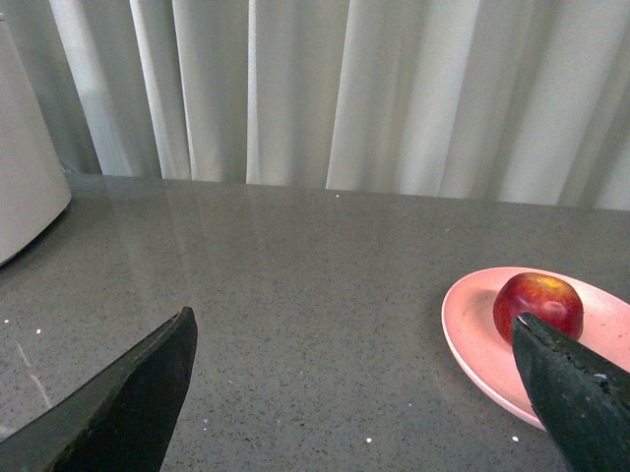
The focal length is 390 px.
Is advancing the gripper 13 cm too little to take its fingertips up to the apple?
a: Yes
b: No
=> a
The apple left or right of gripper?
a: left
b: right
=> b
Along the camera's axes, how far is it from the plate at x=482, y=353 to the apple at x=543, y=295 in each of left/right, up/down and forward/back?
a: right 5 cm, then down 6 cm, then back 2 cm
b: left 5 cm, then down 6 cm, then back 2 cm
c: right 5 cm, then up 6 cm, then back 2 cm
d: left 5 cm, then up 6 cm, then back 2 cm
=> c
